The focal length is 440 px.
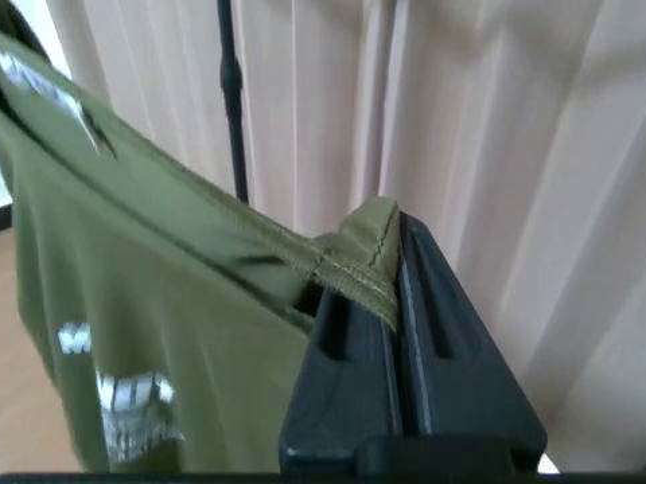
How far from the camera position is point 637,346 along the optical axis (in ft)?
2.118

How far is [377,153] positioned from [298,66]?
0.705 feet

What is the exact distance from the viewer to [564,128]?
554 millimetres

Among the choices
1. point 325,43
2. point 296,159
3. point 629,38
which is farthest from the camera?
point 296,159

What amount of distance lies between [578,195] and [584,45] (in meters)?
0.199

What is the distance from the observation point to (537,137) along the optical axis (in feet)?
1.923

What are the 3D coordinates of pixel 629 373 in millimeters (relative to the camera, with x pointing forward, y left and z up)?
(680, -499, -215)

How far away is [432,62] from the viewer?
0.629 metres

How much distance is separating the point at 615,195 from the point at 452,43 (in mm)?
300

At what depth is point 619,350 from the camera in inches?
26.43

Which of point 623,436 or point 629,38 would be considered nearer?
point 629,38

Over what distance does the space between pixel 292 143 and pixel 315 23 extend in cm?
25.1

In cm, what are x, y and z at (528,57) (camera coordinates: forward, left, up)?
(53.9, -26.1, 23.5)

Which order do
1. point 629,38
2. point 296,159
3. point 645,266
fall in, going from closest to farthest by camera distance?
point 629,38, point 645,266, point 296,159

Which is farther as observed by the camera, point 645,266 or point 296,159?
point 296,159

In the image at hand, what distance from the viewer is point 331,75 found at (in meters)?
0.760

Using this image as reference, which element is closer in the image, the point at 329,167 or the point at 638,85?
the point at 638,85

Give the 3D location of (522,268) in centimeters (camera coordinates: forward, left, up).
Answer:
(71.3, -33.4, -4.4)

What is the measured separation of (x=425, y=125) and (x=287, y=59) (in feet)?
0.933

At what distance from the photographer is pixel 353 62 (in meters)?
0.706

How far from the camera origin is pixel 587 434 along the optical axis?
0.808 metres

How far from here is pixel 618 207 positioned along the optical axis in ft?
1.843

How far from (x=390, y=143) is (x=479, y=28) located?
239mm
